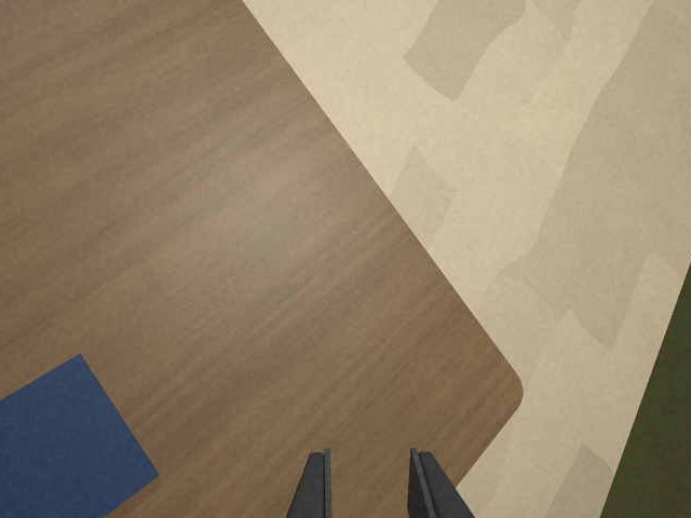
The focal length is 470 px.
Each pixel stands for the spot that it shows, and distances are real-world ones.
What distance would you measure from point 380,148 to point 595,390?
0.620 feet

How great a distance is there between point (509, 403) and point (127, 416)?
0.189 meters

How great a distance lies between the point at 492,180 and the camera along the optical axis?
27.7 centimetres

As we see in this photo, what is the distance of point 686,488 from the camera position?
1.408m

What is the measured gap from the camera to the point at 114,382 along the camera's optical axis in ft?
0.597

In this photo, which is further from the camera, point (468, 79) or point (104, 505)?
point (468, 79)

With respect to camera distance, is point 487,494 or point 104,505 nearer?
point 104,505

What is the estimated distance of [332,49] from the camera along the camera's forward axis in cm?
24.7

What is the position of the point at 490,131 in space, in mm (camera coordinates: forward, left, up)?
(282, -86, 76)

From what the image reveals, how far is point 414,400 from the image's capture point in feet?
0.767

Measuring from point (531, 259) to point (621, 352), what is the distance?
0.277 ft

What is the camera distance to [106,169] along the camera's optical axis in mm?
193

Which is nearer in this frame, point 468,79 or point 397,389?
point 397,389

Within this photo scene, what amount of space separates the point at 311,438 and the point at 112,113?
0.167 metres

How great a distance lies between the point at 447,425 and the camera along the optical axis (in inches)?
9.41

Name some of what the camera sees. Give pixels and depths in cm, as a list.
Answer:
- tile (41, 452): 16.6 cm

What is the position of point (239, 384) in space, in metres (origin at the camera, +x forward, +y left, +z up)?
(0.201, 0.046, -0.054)

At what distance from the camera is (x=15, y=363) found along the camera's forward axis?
17.0 centimetres
